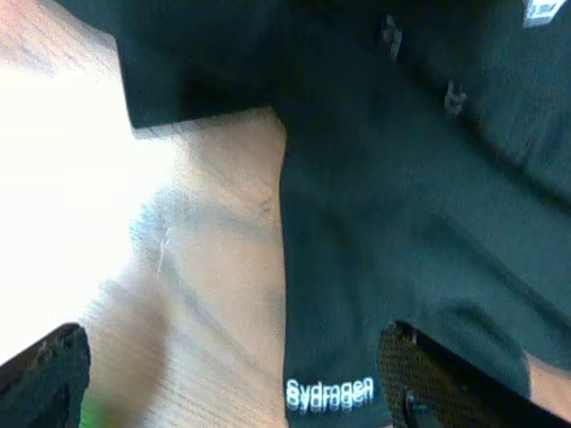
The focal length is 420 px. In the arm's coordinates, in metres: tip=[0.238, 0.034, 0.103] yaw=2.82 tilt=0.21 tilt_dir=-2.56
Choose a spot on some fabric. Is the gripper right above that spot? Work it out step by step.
Fabric: at (463, 206)
Going straight down, the gripper lands at: (202, 195)
Offset right in the image ≈ 0.138 m
Offset up in the image ≈ -0.009 m
Image right, in the arm's axes = (cos(yaw), sin(yaw)) = (cos(2.82), sin(2.82)) = (-0.949, 0.316)
Image up, in the arm's axes = (-sin(yaw), cos(yaw)) = (-0.316, -0.949)
Move = offset right · image right + offset up · image up = 0.138 · (-0.949, 0.316) + (-0.009) · (-0.316, -0.949) = (-0.128, 0.052) m
Goal = tip + move = (0.238, 0.034) + (-0.128, 0.052) = (0.110, 0.086) m
Length of the move = √((-0.128)² + 0.052²) = 0.138 m
Lined up (within 0.02 m)? 0.138 ≥ 0.02, so no
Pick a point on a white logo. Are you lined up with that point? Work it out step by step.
White logo: at (319, 397)
Going straight down, the gripper lands at: (202, 195)
Offset right in the image ≈ 0.068 m
Offset up in the image ≈ -0.129 m
Image right, in the arm's axes = (cos(yaw), sin(yaw)) = (cos(2.82), sin(2.82)) = (-0.949, 0.316)
Image up, in the arm's axes = (-sin(yaw), cos(yaw)) = (-0.316, -0.949)
Move = offset right · image right + offset up · image up = 0.068 · (-0.949, 0.316) + (-0.129) · (-0.316, -0.949) = (-0.024, 0.144) m
Goal = tip + move = (0.238, 0.034) + (-0.024, 0.144) = (0.214, 0.178) m
Length of the move = √((-0.024)² + 0.144²) = 0.146 m
Lined up (within 0.02 m)? 0.146 ≥ 0.02, so no
